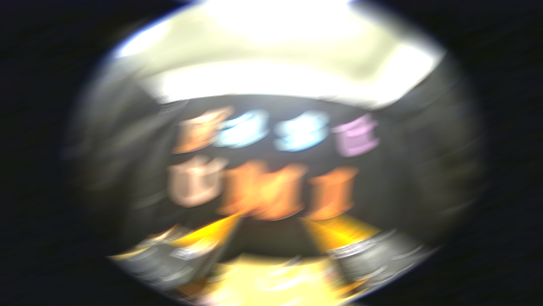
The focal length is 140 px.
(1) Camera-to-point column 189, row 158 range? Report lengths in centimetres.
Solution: around 82.1cm
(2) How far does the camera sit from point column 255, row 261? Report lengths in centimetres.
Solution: around 61.7cm
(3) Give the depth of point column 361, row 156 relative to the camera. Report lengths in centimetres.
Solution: around 78.5cm
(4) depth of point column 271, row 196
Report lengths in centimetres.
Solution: around 72.6cm
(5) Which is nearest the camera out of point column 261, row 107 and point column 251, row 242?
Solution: point column 251, row 242
